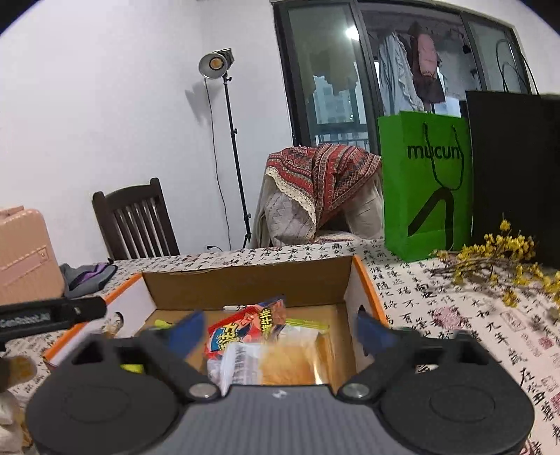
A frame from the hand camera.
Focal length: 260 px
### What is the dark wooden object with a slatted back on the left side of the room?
A chair

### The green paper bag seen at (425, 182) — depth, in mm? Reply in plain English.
The green paper bag seen at (425, 182) is at a depth of 386 millimeters.

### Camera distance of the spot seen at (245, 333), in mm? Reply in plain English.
From where the picture was taken, the spot seen at (245, 333) is about 254 millimeters away.

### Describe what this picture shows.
A blurry black gripper reaches toward a container of colorful items on a table with a speckled cloth, with a chair, a light on a stand and a glass-doored cabinet behind.

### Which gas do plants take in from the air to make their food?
Carbon dioxide

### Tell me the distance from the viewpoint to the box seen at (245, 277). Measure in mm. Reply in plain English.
The picture puts the box seen at (245, 277) at a depth of 348 millimeters.

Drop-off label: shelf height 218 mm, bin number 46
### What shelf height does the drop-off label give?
218 mm

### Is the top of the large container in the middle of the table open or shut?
Open

